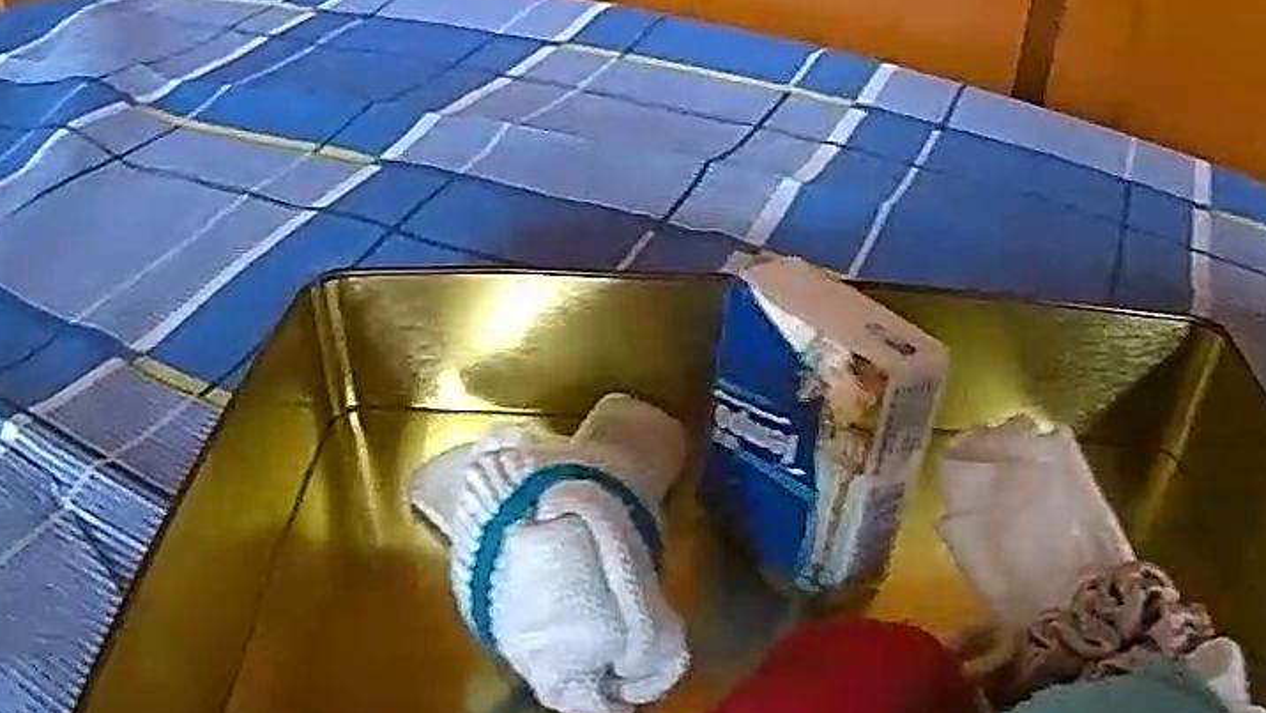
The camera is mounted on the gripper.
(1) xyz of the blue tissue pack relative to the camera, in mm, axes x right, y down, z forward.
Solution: 35, 1, 247
